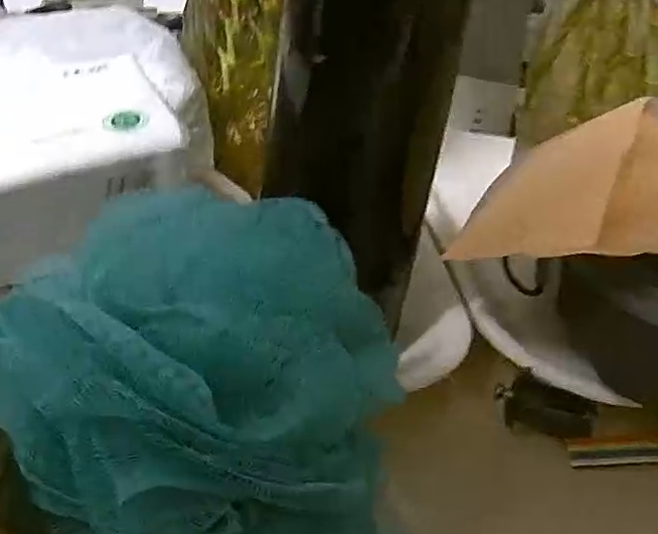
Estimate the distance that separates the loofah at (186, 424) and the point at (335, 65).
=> 0.152 m
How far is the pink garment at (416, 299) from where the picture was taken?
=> not visible
